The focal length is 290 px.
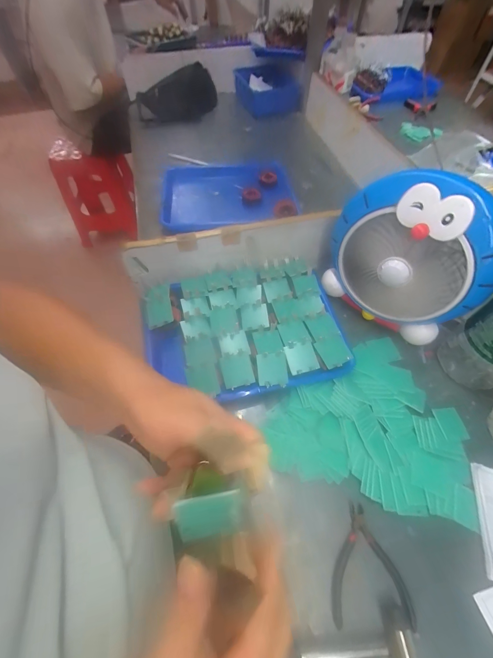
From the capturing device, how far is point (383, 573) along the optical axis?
340mm

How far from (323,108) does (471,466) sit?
1105 mm

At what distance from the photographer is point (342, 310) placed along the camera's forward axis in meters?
0.559

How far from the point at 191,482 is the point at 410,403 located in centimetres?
36.7

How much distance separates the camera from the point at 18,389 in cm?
22.9

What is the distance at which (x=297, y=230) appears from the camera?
0.528 meters

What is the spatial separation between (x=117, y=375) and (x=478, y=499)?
479 millimetres

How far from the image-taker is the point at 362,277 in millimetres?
494

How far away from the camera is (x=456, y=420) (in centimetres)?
43.6

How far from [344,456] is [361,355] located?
0.181 meters

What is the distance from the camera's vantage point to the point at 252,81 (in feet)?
3.952

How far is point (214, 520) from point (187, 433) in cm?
6.6

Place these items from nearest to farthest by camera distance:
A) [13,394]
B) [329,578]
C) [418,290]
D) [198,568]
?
[198,568] < [13,394] < [329,578] < [418,290]

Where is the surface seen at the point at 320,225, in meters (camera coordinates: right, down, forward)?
(0.138, -0.193, 0.533)

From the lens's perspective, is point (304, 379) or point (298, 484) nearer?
point (298, 484)

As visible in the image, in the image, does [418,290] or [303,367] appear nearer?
[303,367]

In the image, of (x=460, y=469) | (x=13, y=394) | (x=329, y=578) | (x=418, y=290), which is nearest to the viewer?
(x=13, y=394)

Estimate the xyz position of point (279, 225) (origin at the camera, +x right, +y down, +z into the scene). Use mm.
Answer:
(60, -187, 514)

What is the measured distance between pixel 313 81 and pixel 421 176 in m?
0.920

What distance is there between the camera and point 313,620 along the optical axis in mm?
319

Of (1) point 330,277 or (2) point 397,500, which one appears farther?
(1) point 330,277

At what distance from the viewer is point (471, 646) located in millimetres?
318

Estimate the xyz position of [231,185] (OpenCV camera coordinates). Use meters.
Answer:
(-0.042, -0.414, 0.822)
